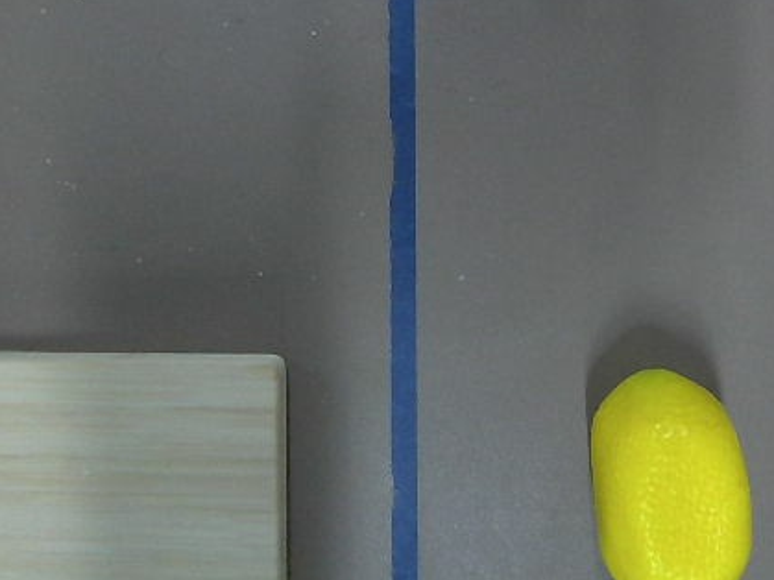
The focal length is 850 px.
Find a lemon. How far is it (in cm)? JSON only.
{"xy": [671, 494], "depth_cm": 28.1}
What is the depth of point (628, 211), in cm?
32.6
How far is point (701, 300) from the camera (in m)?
0.33
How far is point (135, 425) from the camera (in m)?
0.32
